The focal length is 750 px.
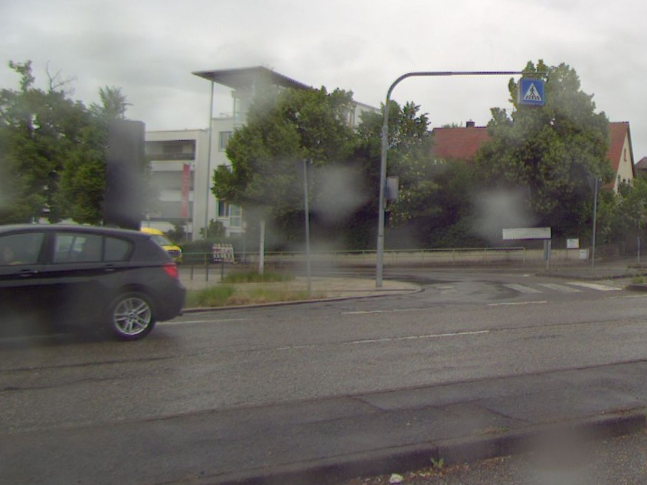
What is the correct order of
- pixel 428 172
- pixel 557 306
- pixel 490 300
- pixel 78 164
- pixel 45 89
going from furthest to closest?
1. pixel 45 89
2. pixel 428 172
3. pixel 78 164
4. pixel 490 300
5. pixel 557 306

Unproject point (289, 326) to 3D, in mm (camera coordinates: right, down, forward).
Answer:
(-416, 1075, 10425)

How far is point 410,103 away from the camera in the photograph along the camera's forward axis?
219ft

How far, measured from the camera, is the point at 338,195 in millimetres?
50131

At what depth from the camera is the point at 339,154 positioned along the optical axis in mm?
49031

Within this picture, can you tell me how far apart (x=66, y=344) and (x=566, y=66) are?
37696 millimetres

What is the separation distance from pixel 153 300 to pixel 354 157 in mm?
39266

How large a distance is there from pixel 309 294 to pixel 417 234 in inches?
1270

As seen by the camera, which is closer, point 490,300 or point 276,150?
point 490,300

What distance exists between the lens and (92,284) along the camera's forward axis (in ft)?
32.2

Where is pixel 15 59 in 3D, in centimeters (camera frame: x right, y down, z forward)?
(-2285, -1352, 6295)

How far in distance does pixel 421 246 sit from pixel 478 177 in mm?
5618

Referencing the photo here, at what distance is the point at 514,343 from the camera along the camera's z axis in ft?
28.5

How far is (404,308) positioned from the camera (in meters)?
12.5

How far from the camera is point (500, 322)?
409 inches

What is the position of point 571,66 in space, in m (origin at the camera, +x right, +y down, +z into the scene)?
(14.16, -9.76, 41.39)

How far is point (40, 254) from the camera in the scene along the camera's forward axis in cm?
1090

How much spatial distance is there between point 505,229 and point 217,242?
21.3 m

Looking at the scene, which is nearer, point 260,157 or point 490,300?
point 490,300

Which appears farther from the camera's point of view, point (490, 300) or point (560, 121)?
point (560, 121)

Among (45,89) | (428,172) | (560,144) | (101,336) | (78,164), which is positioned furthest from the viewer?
(45,89)

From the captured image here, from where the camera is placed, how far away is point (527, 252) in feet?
145

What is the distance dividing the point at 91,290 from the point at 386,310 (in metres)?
4.51
